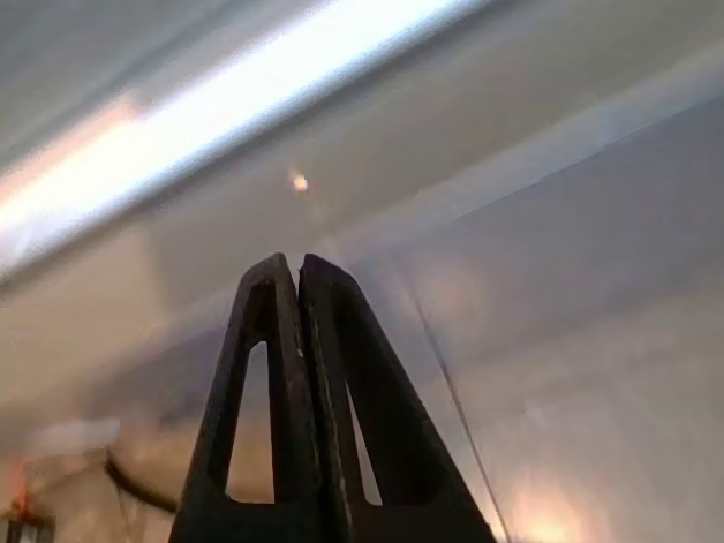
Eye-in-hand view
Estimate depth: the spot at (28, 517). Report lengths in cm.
122.6 centimeters
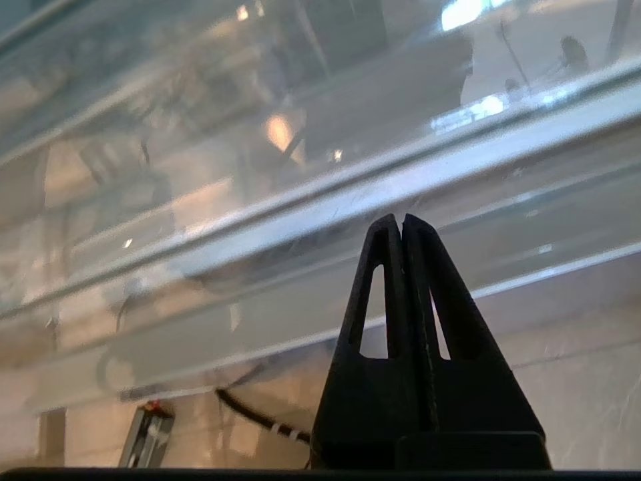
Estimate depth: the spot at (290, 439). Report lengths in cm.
105.0 centimeters
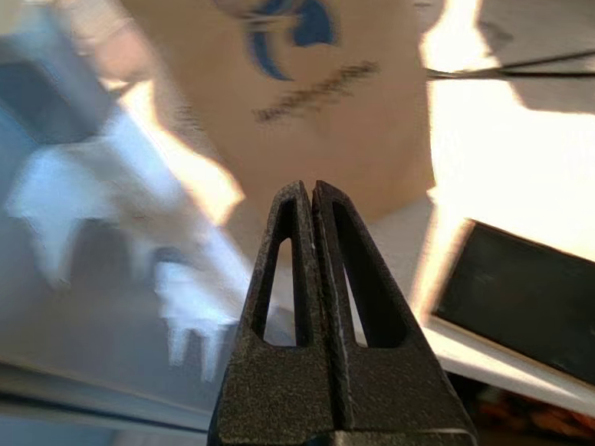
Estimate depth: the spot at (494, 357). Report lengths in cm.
33.6 centimeters
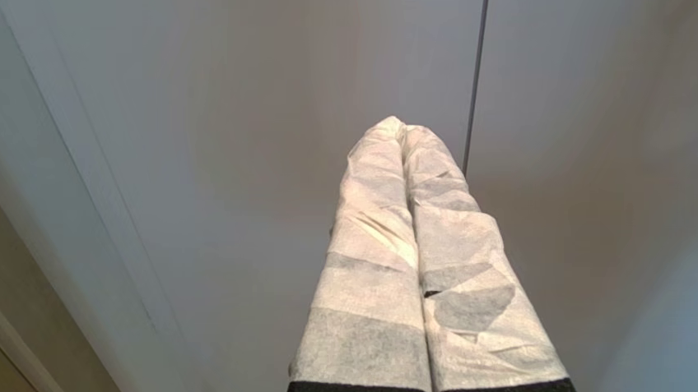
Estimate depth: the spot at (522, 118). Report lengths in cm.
53.3 centimeters
